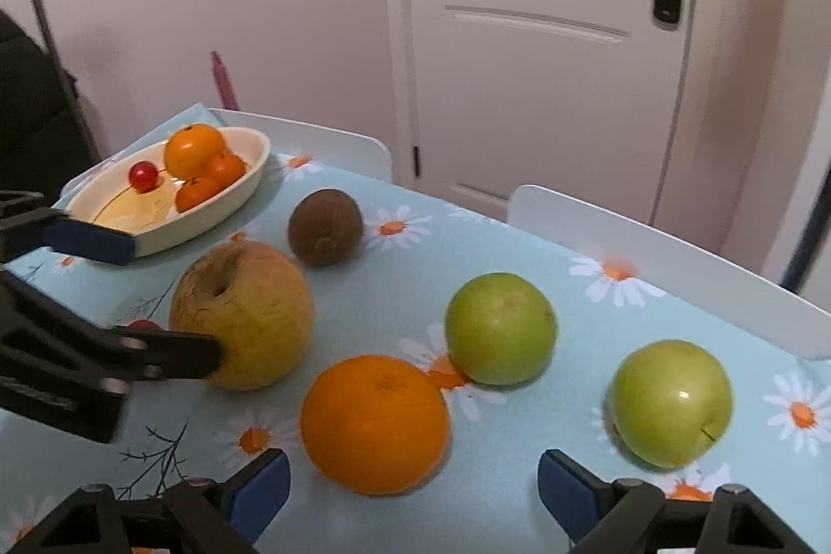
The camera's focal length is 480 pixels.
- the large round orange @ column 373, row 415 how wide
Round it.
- 6 centimetres
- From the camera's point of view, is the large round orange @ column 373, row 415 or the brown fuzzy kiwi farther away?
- The brown fuzzy kiwi
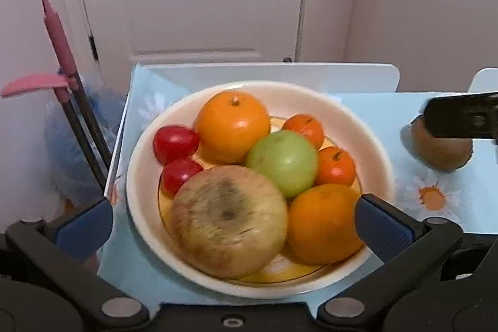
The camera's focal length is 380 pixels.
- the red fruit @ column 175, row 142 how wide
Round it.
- 4 centimetres
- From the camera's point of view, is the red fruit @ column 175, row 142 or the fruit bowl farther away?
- The fruit bowl
